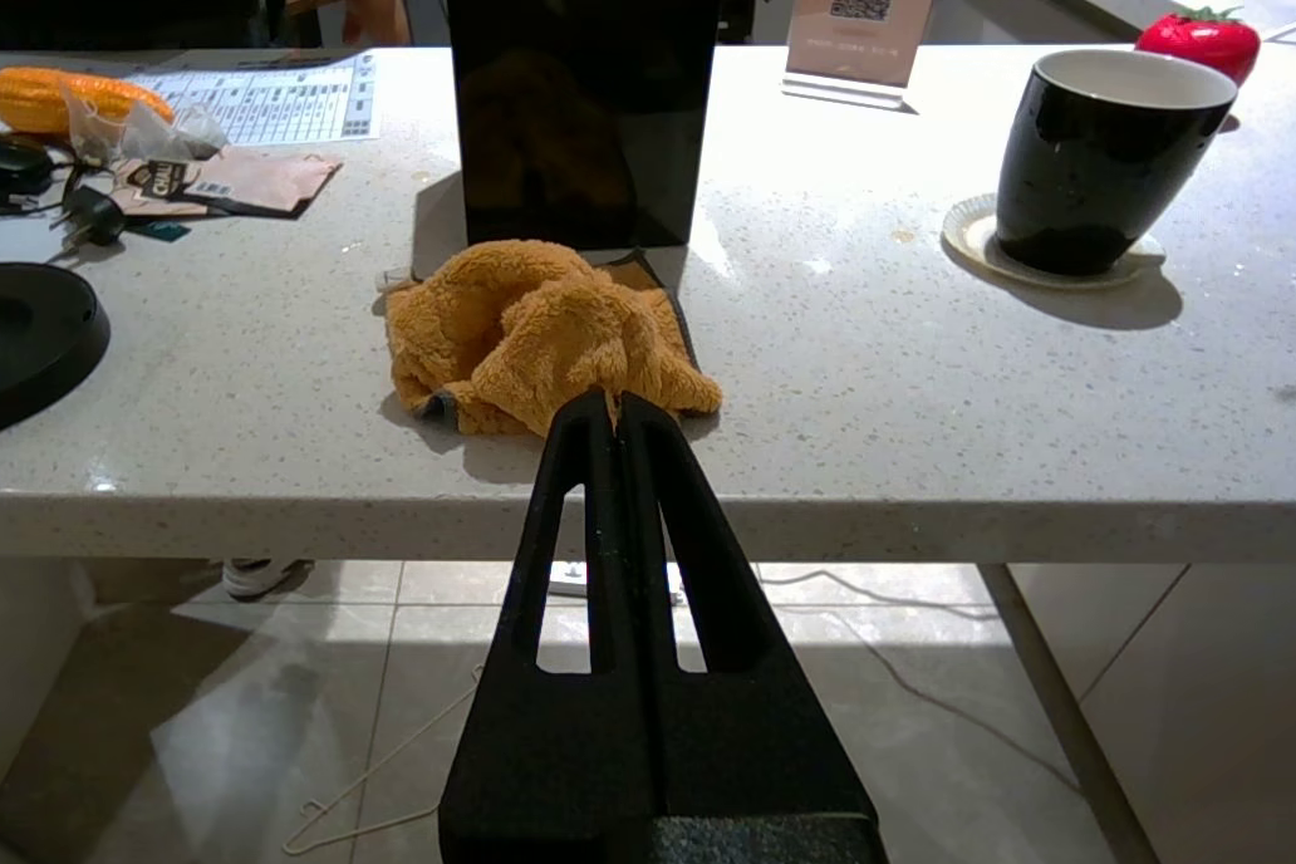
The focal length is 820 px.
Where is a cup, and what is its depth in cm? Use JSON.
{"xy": [1124, 108], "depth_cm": 38.0}
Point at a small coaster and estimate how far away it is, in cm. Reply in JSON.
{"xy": [968, 221], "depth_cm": 48.9}
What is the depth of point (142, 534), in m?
0.319
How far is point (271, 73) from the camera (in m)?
0.711
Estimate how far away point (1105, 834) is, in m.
1.103
